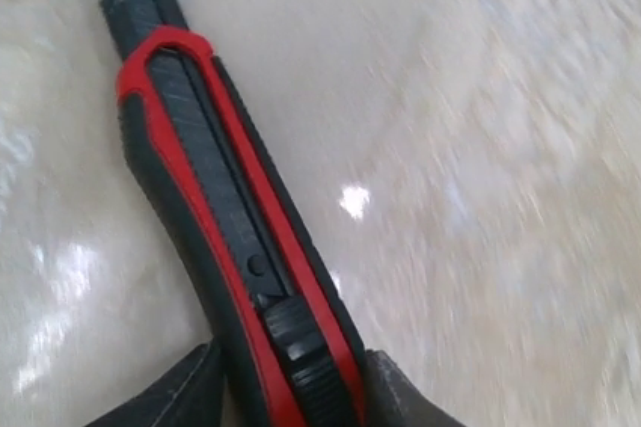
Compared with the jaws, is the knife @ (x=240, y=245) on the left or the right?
Left
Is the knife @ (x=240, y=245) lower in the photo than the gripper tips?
No
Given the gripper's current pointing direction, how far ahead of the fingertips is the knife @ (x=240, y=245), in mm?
14 mm
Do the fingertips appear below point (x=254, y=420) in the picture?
No
